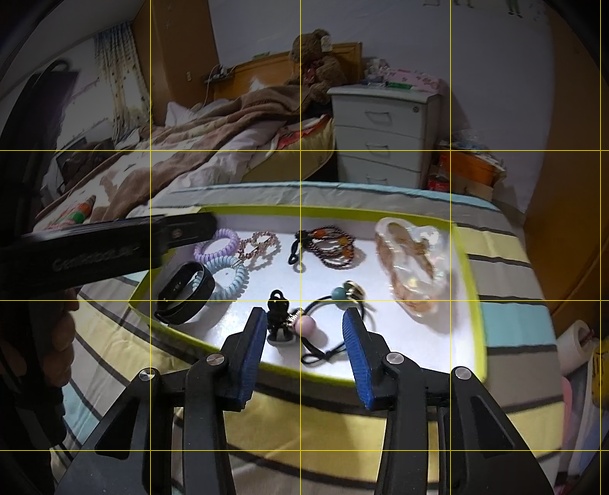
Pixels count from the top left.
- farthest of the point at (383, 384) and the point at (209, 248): The point at (209, 248)
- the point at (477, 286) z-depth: 0.173 metres
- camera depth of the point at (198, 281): 0.207 metres
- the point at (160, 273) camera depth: 0.206 metres
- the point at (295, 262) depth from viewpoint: 0.220 metres
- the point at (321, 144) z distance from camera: 0.907 metres
